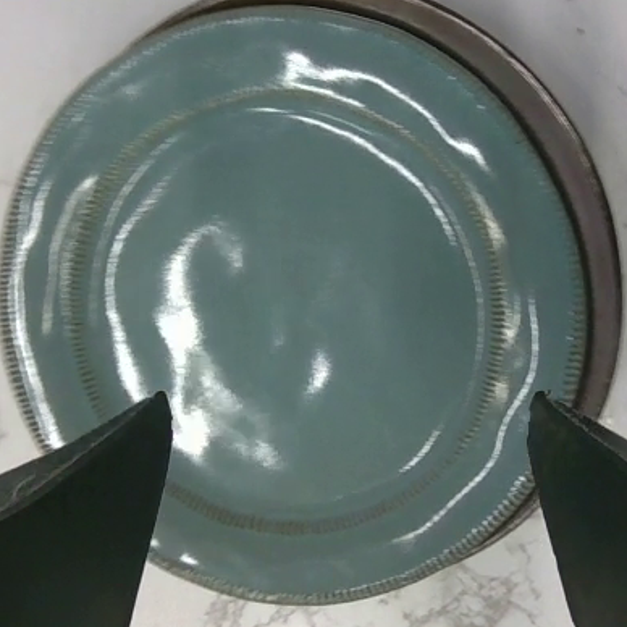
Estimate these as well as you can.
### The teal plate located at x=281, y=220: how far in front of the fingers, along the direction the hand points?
105 millimeters

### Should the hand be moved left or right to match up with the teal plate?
left

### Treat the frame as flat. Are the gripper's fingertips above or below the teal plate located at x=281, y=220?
below

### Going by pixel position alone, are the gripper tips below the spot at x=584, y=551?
no

